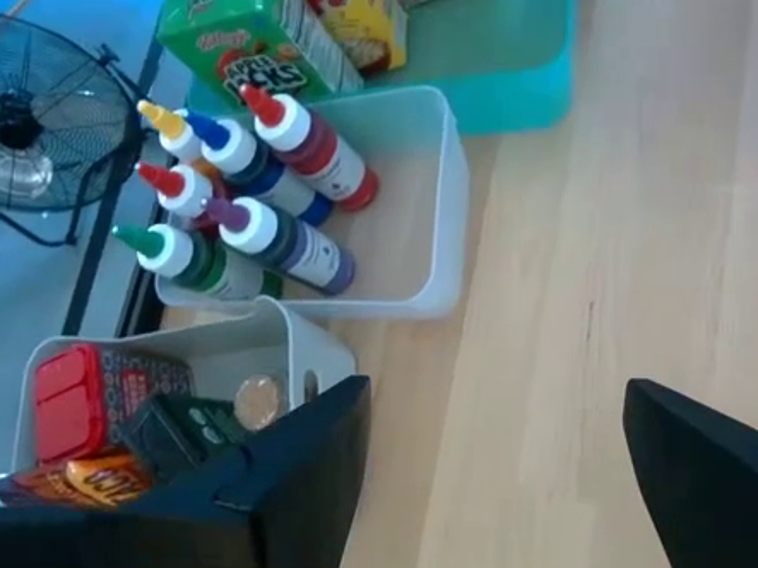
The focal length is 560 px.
> Suppose a hand presses on the camera-view left side of the red-capped bottle @ 296,134 and shoves it sideways; will the red-capped bottle @ 296,134 go toward the gripper or away from the gripper?
Toward the gripper
> Which gripper side, right or left, should face away from the red cap @ 266,108 for a sideways push, as the camera sees it?
Right
> If you were aiming the camera, would you swing it right or left to put the box @ 247,36 dead centre?
Left
